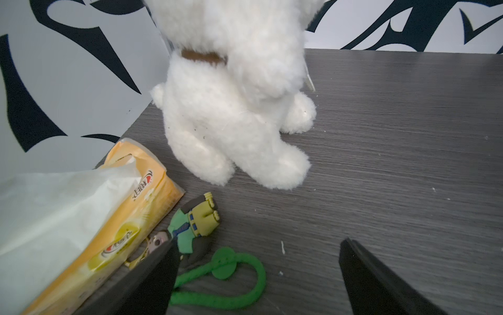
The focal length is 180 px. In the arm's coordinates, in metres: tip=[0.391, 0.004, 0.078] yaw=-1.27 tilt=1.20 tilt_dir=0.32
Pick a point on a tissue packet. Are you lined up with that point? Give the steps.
Tissue packet: pixel (122, 232)
Spot straight below the gripper: (259, 273)
Offset right in the picture ≈ -0.112 m
Offset up in the picture ≈ 0.024 m
Picture right, in the arm's axes = (cos(yaw), sin(yaw)) = (cos(-1.27), sin(-1.27)) = (0.296, -0.955)
Picture up, in the arm's axes = (-sin(yaw), cos(yaw)) = (0.955, 0.296)
Move = offset right · picture right + offset up · picture up = -0.112 · (0.296, -0.955) + 0.024 · (0.955, 0.296) = (-0.010, 0.114) m
New position = tip + move = (0.391, 0.004) + (-0.010, 0.114) = (0.381, 0.118) m
Distance to move = √((-0.010)² + 0.114²) = 0.114 m
Lined up (within 0.02 m)? 0.114 ≥ 0.02, so no
